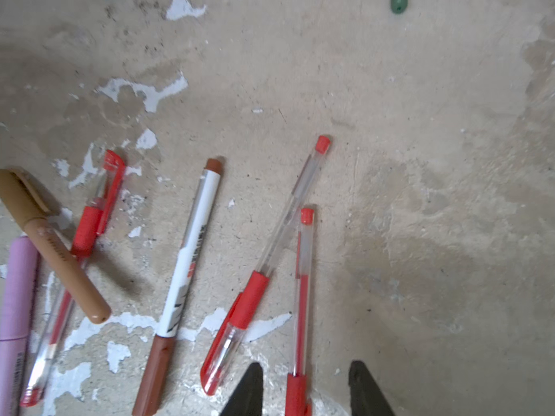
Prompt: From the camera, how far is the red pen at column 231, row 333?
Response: Approx. 14.6 cm

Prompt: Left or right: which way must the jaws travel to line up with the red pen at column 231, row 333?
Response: Left

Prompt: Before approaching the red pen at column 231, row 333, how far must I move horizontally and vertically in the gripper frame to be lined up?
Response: 4.0 cm left / 2.6 cm down

